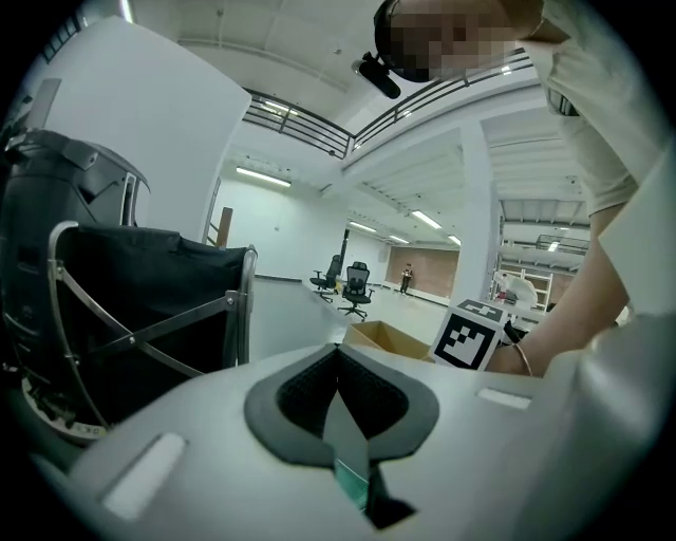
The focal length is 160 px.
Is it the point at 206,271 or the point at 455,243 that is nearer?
the point at 206,271

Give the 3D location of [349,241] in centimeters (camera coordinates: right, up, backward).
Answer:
(33.3, 85.7, -511.7)

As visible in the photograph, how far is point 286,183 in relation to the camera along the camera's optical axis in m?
3.125

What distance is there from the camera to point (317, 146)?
274.2cm

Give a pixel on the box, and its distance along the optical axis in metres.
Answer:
[386, 339], 1.414 metres

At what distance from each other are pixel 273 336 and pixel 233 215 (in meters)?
3.158

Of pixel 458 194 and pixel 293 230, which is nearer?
pixel 458 194

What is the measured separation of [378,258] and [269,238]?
3.699 m

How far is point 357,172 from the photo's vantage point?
101.13 inches

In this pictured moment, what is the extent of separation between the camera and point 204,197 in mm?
835

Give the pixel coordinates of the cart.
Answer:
[138, 308]

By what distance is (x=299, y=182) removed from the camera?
3.821 meters

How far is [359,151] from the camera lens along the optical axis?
7.855 ft

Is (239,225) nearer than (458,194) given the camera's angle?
No

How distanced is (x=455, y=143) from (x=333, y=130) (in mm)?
2869

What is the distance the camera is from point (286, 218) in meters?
3.828

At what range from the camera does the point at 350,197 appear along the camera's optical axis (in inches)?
172.67

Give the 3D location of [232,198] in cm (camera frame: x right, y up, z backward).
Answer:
(-243.1, 160.4, -311.0)

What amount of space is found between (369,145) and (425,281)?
4.580 meters
